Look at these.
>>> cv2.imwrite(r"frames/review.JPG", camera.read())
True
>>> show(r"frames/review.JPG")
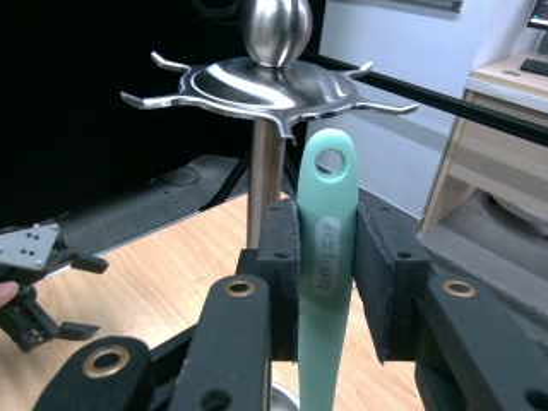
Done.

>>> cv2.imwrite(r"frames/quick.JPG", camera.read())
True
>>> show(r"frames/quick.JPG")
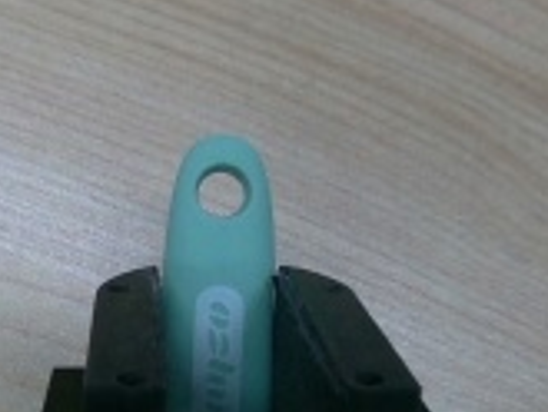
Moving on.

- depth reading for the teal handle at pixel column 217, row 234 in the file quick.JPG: 0.10 m.
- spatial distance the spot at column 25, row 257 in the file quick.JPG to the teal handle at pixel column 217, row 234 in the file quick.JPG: 0.05 m.
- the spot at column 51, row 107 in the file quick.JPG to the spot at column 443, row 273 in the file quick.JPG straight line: 0.08 m.
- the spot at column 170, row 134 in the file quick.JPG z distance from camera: 0.14 m.
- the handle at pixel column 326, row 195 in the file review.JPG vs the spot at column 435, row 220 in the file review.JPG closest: The handle at pixel column 326, row 195 in the file review.JPG.
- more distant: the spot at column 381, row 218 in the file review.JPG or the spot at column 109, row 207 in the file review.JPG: The spot at column 109, row 207 in the file review.JPG.
